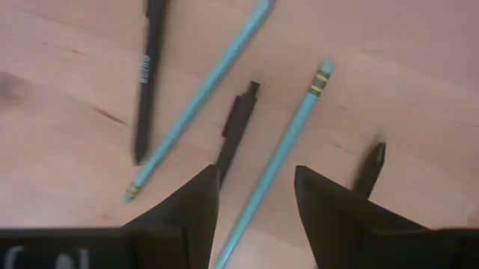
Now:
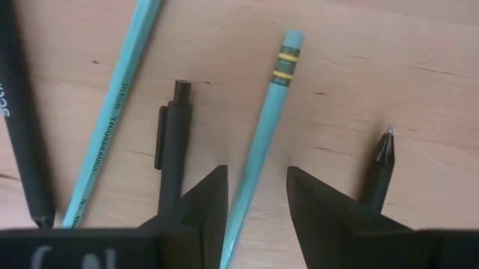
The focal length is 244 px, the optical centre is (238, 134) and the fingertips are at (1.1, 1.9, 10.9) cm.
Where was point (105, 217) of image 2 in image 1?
[175, 164]
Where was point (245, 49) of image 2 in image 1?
[295, 68]
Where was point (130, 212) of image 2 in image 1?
[193, 163]
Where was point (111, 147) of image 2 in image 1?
[195, 117]
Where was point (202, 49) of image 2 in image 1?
[271, 64]
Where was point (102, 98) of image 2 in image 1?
[201, 83]
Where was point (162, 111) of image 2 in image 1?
[236, 99]
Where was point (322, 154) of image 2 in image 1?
[335, 148]
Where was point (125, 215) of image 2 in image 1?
[189, 164]
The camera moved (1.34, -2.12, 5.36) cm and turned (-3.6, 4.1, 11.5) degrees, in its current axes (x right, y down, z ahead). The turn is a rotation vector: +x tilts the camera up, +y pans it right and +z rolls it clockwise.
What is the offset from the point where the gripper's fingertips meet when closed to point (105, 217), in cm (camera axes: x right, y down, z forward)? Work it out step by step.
Same point in image 1: (175, 164)
Lens distortion: small
Without the rotation = (175, 164) rotated by (3.6, -4.1, -11.5) degrees = (163, 163)
Parallax in x = 163 - 105 = 58 px
Pixels from centre = 163 - 238 = -75 px
Depth = (focal length * move right - pixels from centre * move ahead) / parallax = (244 * 1.34 - (-75) * 5.36) / 58 = (326.96 - (-402)) / 58 = 728.96 / 58 = 12.6 cm
Right of the camera = (x - centre x) * depth / focal length = (105 - 238) * 12.6 / 244 = -6.9 cm
Down from the camera = (y - centre y) * depth / focal length = (217 - 134) * 12.6 / 244 = 4.3 cm
From the fingertips = (right, down, depth) - fingertips = (-6.9, 4.3, 12.6) - (1.1, 1.9, 10.9) = (-8.0, 2.4, 1.7) cm
Would closing now pinch that exact spot? no
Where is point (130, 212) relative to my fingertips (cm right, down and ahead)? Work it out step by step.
Same point in image 1: (193, 163)
Lens distortion: small
Without the rotation = (193, 163) rotated by (3.6, -4.1, -11.5) degrees = (180, 158)
Parallax in y = 158 - 212 = -54 px
Pixels from centre = 158 - 134 = 24 px
Depth = (focal length * move down - pixels from centre * move ahead) / parallax = (244 * (-2.12) - 24 * 5.36) / (-54) = (-517.28 - 128.64) / (-54) = -645.92 / (-54) = 12.0 cm
Right of the camera = (x - centre x) * depth / focal length = (130 - 238) * 12.0 / 244 = -5.3 cm
Down from the camera = (y - centre y) * depth / focal length = (212 - 134) * 12.0 / 244 = 3.8 cm
From the fingertips = (right, down, depth) - fingertips = (-5.3, 3.8, 12.0) - (1.1, 1.9, 10.9) = (-6.4, 1.9, 1.1) cm
Would closing now pinch that exact spot? no
